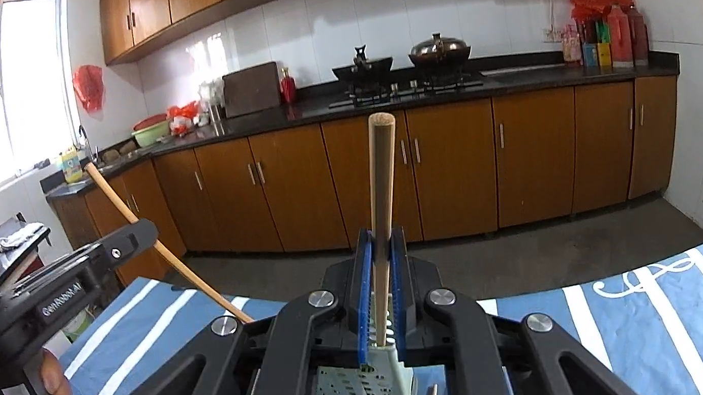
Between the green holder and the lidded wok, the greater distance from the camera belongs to the lidded wok.
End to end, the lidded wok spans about 293 mm.
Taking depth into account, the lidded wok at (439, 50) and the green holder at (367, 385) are 1405 mm apart.
